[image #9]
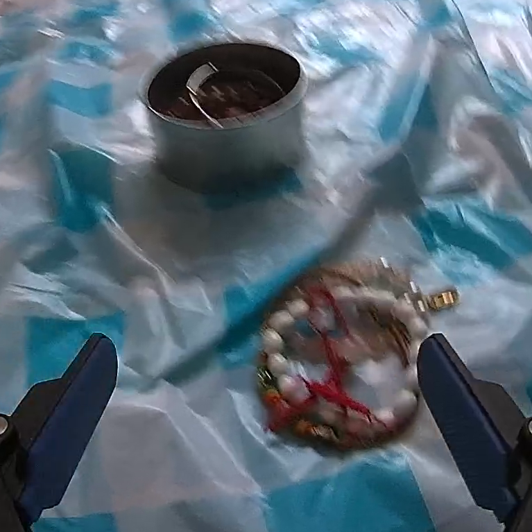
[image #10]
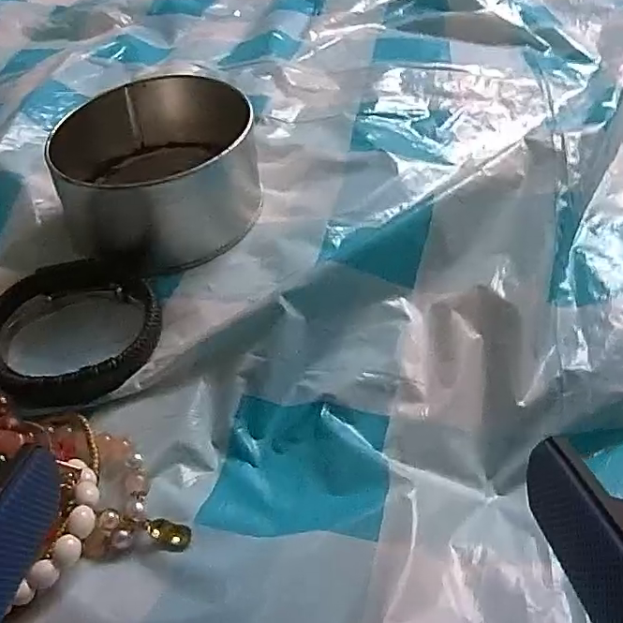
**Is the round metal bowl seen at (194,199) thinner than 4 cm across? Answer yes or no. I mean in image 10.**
No.

